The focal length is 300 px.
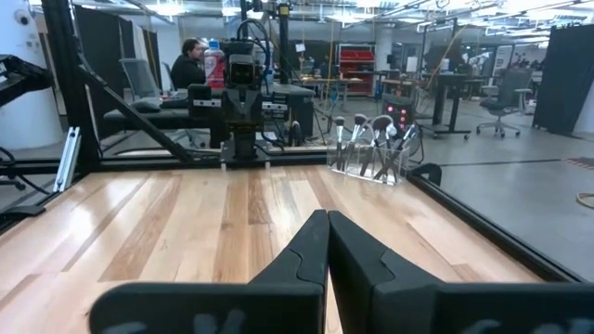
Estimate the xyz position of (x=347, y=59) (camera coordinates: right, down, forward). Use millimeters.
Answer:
(737, -1606, 4449)

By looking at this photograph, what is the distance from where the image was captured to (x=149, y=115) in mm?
1082

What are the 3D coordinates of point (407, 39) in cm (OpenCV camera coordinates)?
(160.3, -187.8, 436.1)

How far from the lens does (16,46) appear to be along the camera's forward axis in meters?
3.205

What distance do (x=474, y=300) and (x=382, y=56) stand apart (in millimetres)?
4870

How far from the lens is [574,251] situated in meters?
1.904

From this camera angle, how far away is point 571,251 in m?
1.904

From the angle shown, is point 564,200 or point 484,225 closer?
point 484,225

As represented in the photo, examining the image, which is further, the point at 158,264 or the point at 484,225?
the point at 484,225

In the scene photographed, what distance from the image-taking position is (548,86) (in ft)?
14.744

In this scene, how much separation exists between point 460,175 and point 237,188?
322.7cm

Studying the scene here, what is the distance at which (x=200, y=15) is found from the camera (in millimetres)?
4074

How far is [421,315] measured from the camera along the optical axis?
0.041 m

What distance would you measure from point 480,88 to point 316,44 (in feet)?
8.419

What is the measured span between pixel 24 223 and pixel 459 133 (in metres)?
5.148

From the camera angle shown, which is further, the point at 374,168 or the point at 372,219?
the point at 374,168

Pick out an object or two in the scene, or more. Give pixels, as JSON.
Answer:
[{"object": "clear cup", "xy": [345, 163]}]

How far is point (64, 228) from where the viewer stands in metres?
0.459
